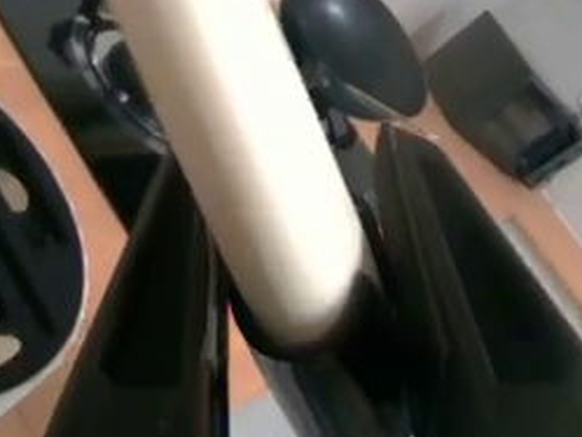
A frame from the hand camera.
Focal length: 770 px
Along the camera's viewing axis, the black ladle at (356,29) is 1.1 m out.
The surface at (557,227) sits 1.9 m from the camera.
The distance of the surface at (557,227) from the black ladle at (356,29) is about 1.0 m.
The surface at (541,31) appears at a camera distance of 2.0 m.
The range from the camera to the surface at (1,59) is 0.6 m.
